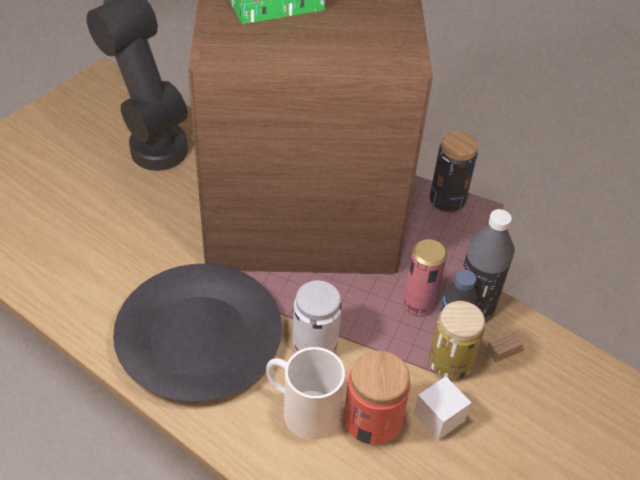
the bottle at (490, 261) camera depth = 1.28 meters
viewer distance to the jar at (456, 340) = 1.25 meters
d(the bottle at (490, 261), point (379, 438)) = 0.30 meters
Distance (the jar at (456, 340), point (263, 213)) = 0.35 meters
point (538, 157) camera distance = 2.81 meters
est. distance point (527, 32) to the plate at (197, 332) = 2.34 meters
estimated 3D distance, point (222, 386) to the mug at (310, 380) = 0.13 meters
